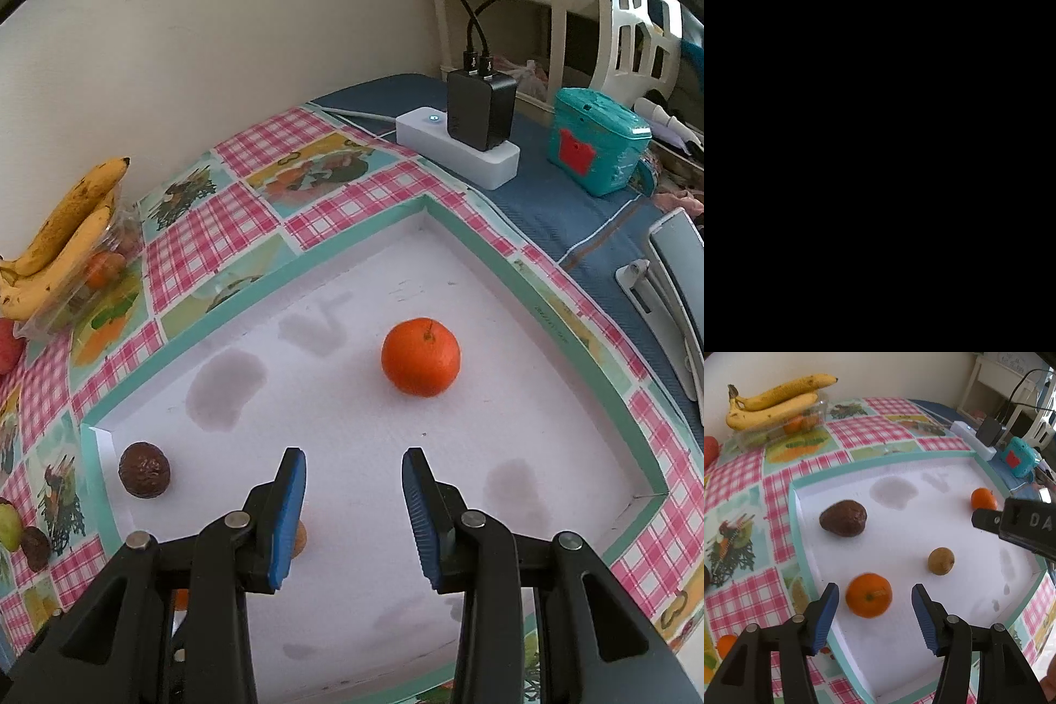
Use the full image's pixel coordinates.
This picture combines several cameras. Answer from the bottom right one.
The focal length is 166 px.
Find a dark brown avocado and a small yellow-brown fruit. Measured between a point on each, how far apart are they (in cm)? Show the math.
Dark brown avocado: pixel (843, 518), depth ≈ 14.2 cm
Small yellow-brown fruit: pixel (941, 561), depth ≈ 13.9 cm
Difference in the image plane ≈ 9.4 cm
Depth difference = 14.2 - 13.9 = 0.3 cm
Straight-line distance = sqrt(difference in the image plane^2 + depth difference^2) = sqrt(9.4^2 + 0.3^2) = 9.4 cm
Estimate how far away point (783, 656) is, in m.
0.049
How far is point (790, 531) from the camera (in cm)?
16.1
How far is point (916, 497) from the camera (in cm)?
19.2
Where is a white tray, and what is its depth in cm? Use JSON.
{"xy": [897, 664], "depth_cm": 12.1}
